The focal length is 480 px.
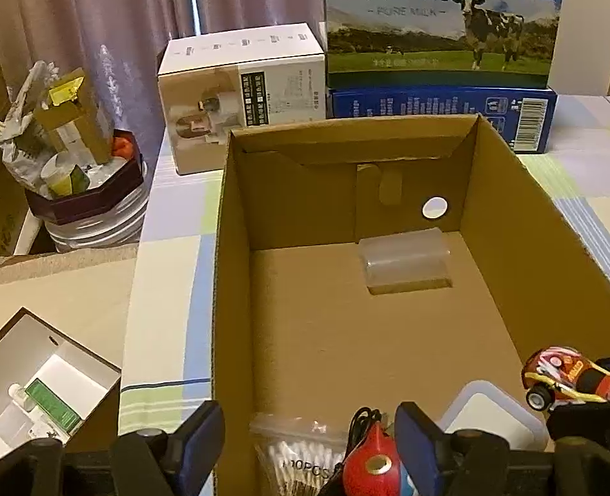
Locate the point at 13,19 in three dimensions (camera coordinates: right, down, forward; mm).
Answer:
(-954, -782, 1250)

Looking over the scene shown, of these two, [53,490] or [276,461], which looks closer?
[53,490]

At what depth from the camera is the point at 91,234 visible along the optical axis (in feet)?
3.341

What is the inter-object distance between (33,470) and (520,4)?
22.10 inches

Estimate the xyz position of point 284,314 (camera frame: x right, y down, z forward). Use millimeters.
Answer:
(-16, 54, 391)

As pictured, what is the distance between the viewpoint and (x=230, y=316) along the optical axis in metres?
0.279

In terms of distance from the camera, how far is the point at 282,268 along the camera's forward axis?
16.93 inches

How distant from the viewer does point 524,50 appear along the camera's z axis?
1.577 ft

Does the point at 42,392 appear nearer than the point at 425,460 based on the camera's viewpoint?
No

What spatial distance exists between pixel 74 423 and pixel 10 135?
0.672 metres

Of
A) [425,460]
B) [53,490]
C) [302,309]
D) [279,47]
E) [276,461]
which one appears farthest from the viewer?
[279,47]

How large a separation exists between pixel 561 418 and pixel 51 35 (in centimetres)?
168.0

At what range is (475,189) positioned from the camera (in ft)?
1.323

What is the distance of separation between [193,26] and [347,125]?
1218 millimetres

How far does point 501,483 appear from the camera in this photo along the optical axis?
7.4 cm

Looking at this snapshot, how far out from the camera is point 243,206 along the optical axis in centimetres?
41.5

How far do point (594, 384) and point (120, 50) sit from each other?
160.0 centimetres

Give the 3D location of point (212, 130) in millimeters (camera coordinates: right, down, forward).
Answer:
(-103, -132, 524)

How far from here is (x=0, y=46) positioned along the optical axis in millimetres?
1298

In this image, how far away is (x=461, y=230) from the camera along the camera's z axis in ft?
1.473

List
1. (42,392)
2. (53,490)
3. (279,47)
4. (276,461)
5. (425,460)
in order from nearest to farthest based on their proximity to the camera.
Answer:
(53,490) < (425,460) < (276,461) < (279,47) < (42,392)

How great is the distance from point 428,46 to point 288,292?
0.996 feet
